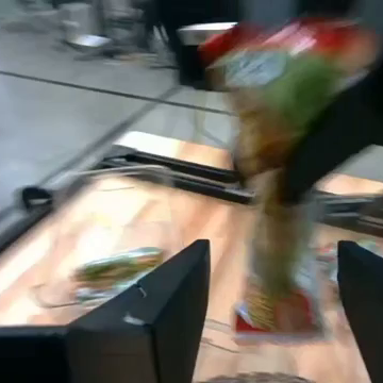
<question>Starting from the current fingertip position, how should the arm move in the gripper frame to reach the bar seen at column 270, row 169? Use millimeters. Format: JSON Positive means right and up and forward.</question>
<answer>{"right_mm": -2, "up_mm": 28, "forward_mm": 0}</answer>
